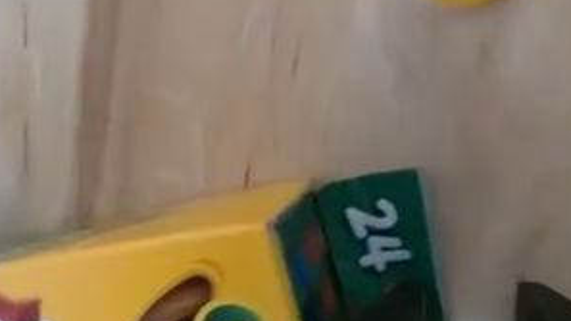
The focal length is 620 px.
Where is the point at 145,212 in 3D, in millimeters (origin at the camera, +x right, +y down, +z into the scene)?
(-25, 10, 123)

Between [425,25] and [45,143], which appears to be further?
[45,143]

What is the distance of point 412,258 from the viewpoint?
10.6 centimetres

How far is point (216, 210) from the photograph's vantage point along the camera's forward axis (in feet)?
0.34

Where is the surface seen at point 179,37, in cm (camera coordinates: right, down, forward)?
(-1.7, -2.1, 11.4)

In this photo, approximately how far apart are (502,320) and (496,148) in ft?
0.10

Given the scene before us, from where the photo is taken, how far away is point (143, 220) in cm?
11.8

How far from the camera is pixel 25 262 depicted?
0.10 m

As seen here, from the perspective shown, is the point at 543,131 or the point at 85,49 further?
the point at 85,49

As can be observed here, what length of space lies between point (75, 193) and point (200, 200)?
0.03m

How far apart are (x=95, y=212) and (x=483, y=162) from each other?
7.3cm

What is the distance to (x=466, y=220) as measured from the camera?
4.12 inches

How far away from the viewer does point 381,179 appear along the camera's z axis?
10.5 centimetres

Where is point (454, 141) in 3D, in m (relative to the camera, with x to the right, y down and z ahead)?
(0.029, -0.003, 0.103)

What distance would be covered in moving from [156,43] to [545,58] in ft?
0.22

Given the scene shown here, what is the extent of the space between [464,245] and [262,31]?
5.0cm

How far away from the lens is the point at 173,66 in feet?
0.38

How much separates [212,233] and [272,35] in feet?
0.12

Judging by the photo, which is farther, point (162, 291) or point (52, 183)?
point (52, 183)

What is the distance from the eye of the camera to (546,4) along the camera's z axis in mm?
94

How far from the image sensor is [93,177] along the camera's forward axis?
12.5 centimetres
